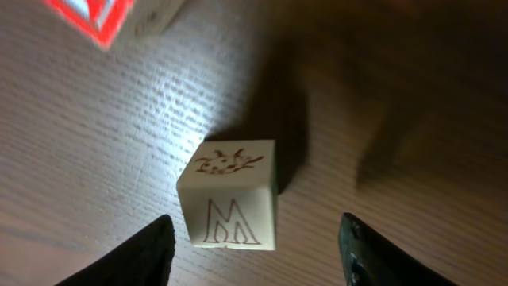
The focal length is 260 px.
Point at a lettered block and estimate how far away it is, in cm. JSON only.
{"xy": [226, 187], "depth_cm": 8.1}
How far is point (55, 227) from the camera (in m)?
0.15
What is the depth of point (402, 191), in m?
0.11
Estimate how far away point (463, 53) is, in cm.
8.2
